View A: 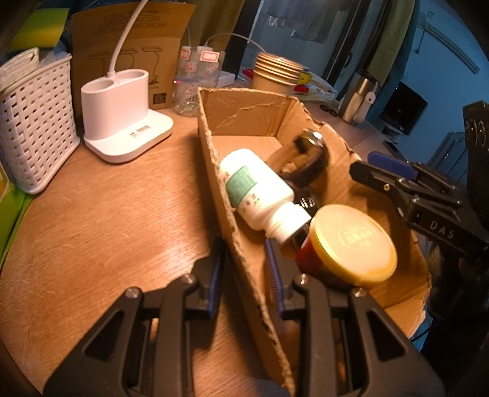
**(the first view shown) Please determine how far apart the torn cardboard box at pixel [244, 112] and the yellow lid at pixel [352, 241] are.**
It comes to 19.1 centimetres.

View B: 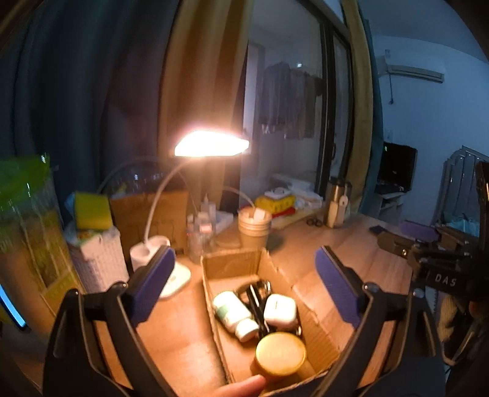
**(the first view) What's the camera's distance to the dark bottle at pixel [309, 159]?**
Roughly 16.0 centimetres from the viewpoint.

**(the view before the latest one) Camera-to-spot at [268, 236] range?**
The depth is 12.9 centimetres.

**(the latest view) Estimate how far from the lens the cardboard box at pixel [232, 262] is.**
Estimated at 34.8 centimetres.

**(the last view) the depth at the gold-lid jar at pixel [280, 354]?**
Around 14.6 centimetres.

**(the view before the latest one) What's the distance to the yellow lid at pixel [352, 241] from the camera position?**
I'd estimate 8.1 centimetres.

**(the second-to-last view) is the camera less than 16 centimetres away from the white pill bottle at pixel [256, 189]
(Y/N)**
Y

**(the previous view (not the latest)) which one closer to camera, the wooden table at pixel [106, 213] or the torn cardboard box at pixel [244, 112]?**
The wooden table.

